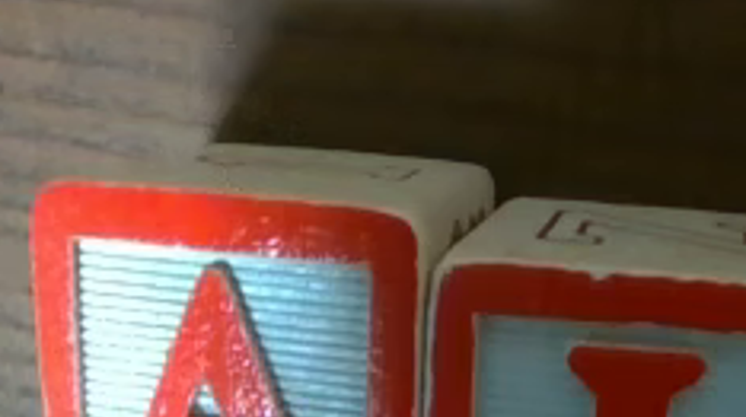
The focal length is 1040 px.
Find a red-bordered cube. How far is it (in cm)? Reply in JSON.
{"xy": [234, 278], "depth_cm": 7.2}
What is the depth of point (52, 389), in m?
0.077
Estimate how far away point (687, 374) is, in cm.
6.8
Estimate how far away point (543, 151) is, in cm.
9.7
